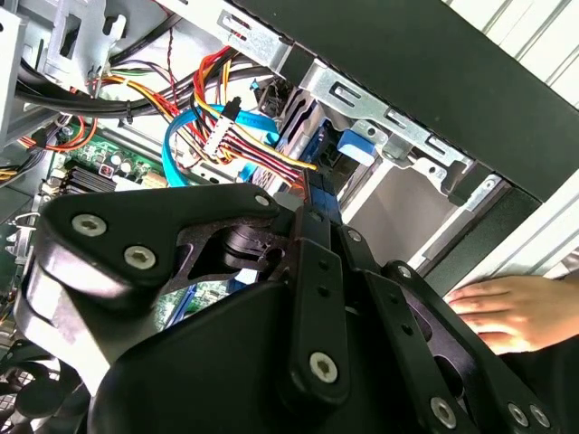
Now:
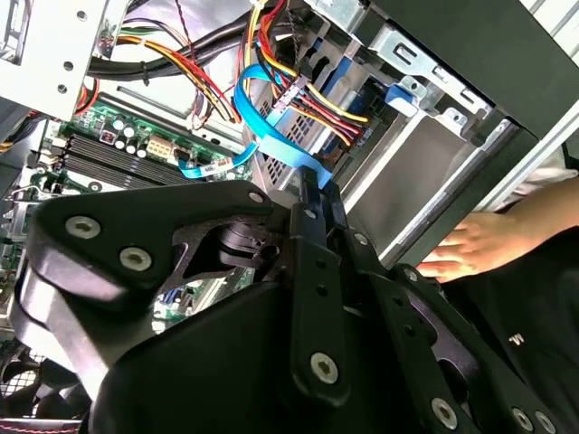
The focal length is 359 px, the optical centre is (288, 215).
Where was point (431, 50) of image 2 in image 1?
[371, 90]
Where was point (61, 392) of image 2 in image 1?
[32, 423]
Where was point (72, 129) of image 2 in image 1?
[76, 162]
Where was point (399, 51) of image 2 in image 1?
[337, 91]
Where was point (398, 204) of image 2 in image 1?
hidden
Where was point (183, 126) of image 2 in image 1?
[180, 163]
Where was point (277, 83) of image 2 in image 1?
[206, 125]
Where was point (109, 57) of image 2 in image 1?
[94, 95]
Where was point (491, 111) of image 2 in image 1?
[472, 164]
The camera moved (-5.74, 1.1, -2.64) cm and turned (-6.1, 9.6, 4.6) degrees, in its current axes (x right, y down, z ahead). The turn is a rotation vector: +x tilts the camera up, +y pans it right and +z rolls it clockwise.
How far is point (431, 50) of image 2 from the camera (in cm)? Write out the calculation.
In image 1: (371, 90)
Lens distortion: small
Without the rotation = (371, 90) rotated by (6.1, -9.6, -4.6) degrees = (300, 45)
Shift in x = 300 − 431 = -131 px
Pixels from centre = 300 − 288 = 12 px
Depth = (focal length × move right − pixels from centre × move ahead) / shift = (359 × (-5.74) − 12 × (-2.64)) / (-131) = (-2060.66 − (-31.68)) / (-131) = -2028.98 / (-131) = 15.5 cm
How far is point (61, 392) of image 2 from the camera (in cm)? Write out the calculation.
In image 1: (32, 423)
Lens distortion: small
Without the rotation = (32, 423) rotated by (6.1, -9.6, -4.6) degrees = (-33, 423)
Shift in x = -33 − 61 = -94 px
Pixels from centre = -33 − 288 = -321 px
Depth = (focal length × move right − pixels from centre × move ahead) / shift = (359 × (-5.74) − (-321) × (-2.64)) / (-94) = (-2060.66 − 847.44) / (-94) = -2908.1 / (-94) = 30.9 cm
